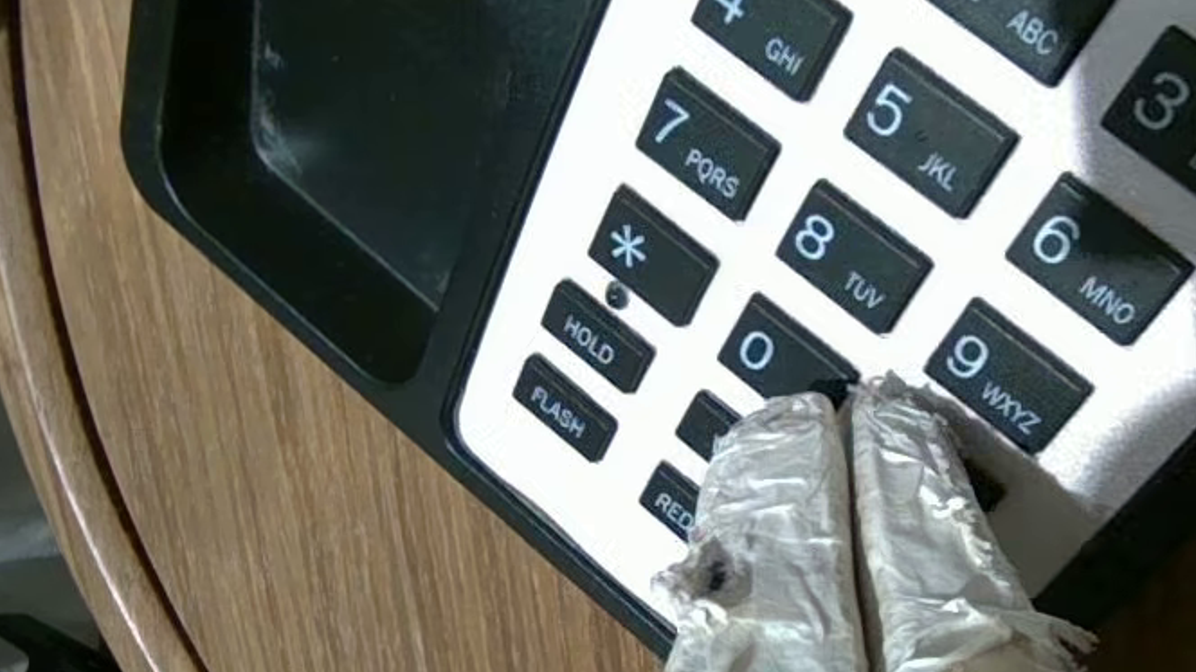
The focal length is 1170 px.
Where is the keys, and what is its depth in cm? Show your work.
Pixel: (924, 139)
Edge pixels: (868, 90), (992, 180)
Size in the image = sqrt((992 - 868)^2 + (180 - 90)^2) = 153 px
Physical size: about 1.5 cm
Depth = focal length * physical size / size in the image = 1170 * 1.5 / 153 = 11.5 cm
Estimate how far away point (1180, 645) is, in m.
0.160
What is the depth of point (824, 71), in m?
0.113
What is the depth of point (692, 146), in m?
0.123
